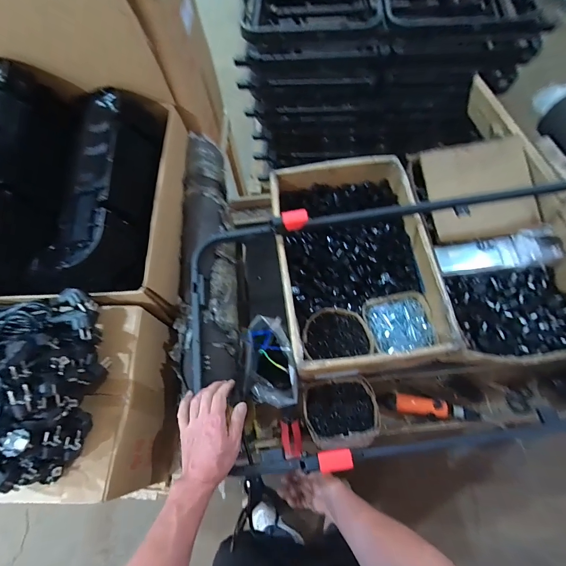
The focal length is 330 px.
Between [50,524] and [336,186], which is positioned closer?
[336,186]

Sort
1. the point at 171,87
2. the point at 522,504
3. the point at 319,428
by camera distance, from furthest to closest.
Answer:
1. the point at 522,504
2. the point at 171,87
3. the point at 319,428

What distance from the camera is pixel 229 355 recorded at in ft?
2.350

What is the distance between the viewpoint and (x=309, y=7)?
1.651m

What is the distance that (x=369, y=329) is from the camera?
2.576 ft

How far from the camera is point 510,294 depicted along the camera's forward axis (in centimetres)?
82.5

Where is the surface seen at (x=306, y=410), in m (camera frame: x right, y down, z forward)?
(0.054, 0.294, 0.754)

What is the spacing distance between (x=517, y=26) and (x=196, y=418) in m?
1.634

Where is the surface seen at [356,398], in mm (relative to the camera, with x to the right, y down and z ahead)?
(176, 276, 776)

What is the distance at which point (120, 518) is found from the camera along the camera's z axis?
1.349m

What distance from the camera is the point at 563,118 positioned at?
962 millimetres

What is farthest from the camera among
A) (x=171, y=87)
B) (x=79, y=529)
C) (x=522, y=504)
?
(x=79, y=529)

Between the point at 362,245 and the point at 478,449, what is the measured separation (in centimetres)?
87.5

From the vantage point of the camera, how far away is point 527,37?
3.948 feet

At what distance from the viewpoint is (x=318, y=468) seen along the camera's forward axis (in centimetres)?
52.3

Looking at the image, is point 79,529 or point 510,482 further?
point 79,529

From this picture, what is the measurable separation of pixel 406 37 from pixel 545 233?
32.27 inches

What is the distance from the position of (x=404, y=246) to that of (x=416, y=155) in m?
0.271

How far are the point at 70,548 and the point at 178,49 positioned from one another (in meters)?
1.824

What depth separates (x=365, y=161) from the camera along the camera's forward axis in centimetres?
87.0

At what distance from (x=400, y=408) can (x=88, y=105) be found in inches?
42.13

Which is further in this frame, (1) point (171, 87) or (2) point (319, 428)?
(1) point (171, 87)

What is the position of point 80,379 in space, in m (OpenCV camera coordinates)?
(-0.351, 0.168, 0.564)
